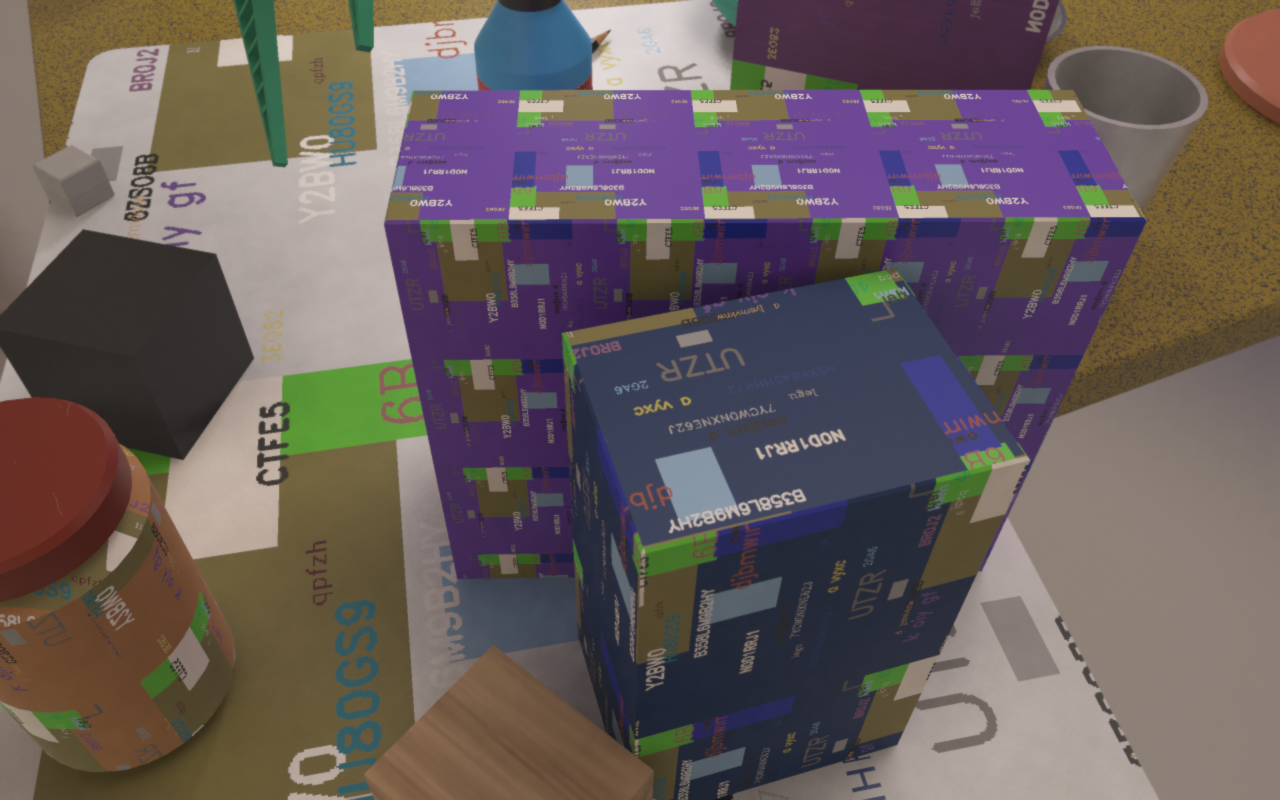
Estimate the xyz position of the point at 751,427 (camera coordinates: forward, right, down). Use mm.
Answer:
(243, 26, 6)

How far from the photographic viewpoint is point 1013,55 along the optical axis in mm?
501

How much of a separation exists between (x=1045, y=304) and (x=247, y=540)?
29.8 cm

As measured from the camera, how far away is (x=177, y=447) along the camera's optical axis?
423mm

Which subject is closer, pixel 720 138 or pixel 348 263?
pixel 720 138

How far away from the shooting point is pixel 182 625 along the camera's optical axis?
320 mm

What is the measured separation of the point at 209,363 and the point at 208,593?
0.125 meters

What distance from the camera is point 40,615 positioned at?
27.2 cm

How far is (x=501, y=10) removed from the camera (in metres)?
0.473

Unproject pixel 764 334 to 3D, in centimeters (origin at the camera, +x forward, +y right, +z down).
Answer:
(26.4, 3.1, -1.6)

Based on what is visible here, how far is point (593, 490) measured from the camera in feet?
0.876

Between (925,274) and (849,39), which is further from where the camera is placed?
(849,39)

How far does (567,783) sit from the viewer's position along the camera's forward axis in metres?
0.288

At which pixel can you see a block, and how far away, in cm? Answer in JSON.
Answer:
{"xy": [74, 180], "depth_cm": 52.2}

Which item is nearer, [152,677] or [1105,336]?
[152,677]

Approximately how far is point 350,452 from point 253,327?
3.68 inches

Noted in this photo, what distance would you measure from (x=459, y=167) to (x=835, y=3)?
0.301 m

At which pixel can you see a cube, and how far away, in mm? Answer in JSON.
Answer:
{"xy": [131, 338], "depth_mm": 391}

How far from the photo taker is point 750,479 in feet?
0.764
